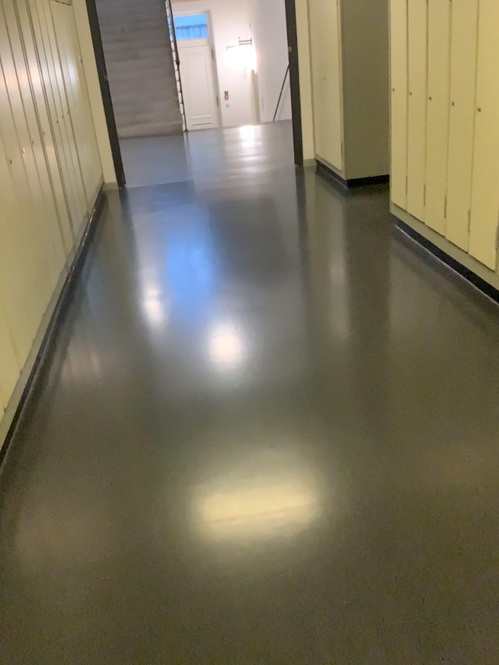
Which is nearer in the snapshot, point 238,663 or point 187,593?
point 238,663

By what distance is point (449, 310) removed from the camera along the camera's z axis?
11.7 ft

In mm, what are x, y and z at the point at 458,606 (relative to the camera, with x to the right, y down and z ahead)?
(559, 731, 1819)

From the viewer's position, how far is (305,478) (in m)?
2.40

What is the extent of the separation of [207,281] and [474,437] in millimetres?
2216

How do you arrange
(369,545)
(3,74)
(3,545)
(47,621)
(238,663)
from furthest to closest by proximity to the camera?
(3,74)
(3,545)
(369,545)
(47,621)
(238,663)

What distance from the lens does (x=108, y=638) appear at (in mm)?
1835

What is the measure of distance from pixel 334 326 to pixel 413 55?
1.84m

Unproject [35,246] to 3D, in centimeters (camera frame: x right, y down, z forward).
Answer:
(-108, -44, 343)

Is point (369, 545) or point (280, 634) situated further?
point (369, 545)

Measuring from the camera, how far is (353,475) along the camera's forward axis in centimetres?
238

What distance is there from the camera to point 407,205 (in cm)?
468

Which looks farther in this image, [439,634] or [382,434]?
[382,434]

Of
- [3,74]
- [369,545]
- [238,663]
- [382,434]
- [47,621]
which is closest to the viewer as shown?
[238,663]

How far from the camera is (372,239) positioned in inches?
190

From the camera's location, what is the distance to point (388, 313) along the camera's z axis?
3610mm

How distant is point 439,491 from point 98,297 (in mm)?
2632

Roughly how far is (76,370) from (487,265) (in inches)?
85.8

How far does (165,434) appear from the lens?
2.74 metres

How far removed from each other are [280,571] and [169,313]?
2127 millimetres

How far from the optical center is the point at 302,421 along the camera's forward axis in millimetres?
2744

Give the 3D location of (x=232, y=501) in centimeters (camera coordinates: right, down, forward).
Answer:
(-6, 57, 232)

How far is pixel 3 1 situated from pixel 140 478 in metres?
2.55
